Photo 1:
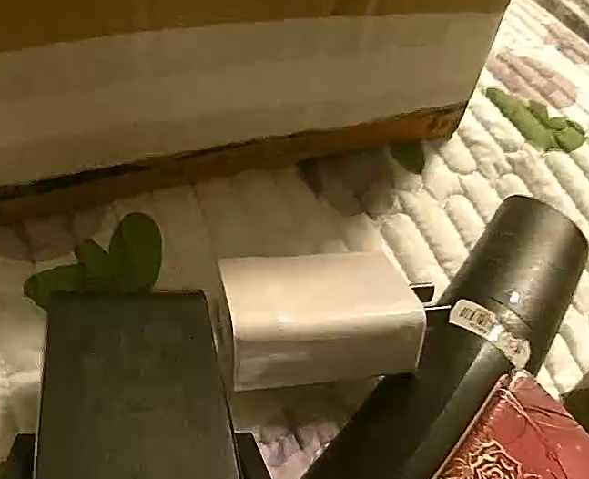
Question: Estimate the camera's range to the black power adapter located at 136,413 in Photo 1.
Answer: It's 9.7cm away.

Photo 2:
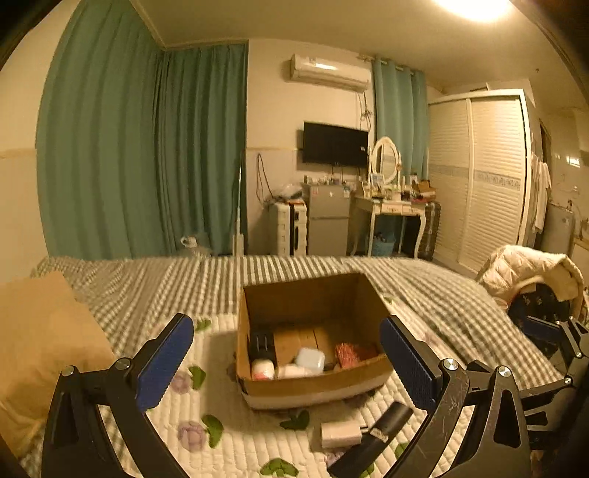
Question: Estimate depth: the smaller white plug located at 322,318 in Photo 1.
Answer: 13.9cm.

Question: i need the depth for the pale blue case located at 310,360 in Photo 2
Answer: I'd estimate 33.4cm.

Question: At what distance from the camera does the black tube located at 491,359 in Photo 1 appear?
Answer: It's about 15.3cm away.

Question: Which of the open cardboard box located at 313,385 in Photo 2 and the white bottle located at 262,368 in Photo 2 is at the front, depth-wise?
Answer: I'd say the open cardboard box.

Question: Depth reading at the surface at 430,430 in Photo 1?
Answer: 14.0cm, roughly.

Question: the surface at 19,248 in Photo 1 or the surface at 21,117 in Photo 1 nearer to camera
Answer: The surface at 21,117 in Photo 1 is nearer the lens.

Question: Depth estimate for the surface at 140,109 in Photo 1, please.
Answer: That's 14.6cm.

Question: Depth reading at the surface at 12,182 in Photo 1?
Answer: The depth is 14.8cm.

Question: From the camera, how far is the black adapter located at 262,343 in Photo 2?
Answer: Close to 31.7cm.

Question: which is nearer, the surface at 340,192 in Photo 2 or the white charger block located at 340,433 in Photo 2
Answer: The white charger block located at 340,433 in Photo 2 is the nearer one.

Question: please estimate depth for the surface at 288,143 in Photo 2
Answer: Approximately 209.9cm.

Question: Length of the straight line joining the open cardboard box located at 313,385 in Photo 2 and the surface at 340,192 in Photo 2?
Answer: Best guess: 195.5cm.

